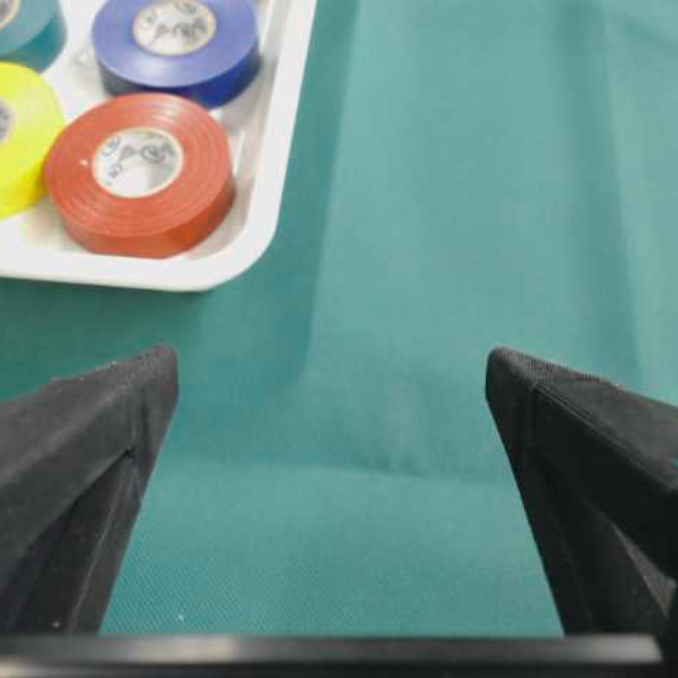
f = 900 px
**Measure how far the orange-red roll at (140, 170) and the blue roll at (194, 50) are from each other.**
Approximately 69 mm.

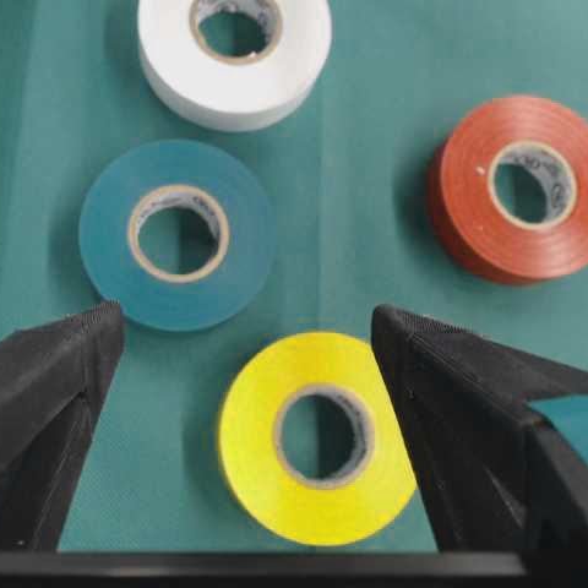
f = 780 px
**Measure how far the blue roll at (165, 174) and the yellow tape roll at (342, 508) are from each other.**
Approximately 135 mm.

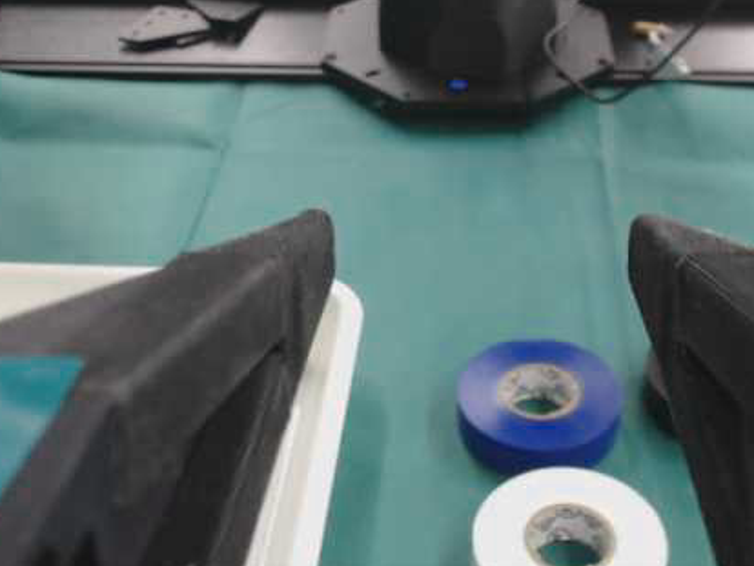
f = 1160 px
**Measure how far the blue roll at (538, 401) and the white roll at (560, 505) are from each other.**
Approximately 74 mm.

